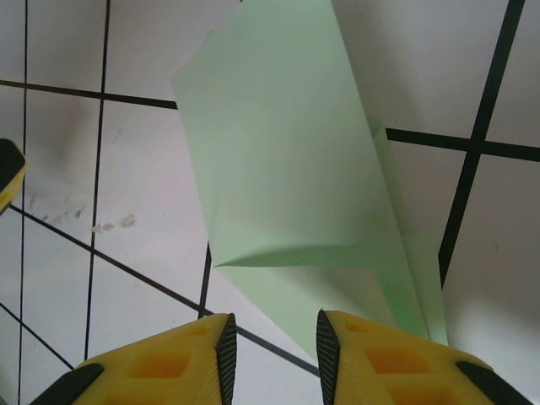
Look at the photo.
1. Homework: in the wrist camera image, how far above or below the gripper axis is the creased green paper strip at (293, 194)? I need it in cm. Just the number. Use signs: + is up.
1.5
2. How far forward, along the gripper's axis, is the creased green paper strip at (293, 194) from the tips of the jaws? I need it in cm. Just the number.
5.9
3. distance left right from fingers to the creased green paper strip at (293, 194)? I need it in cm. Just the number. Use signs: + is right.
0.7
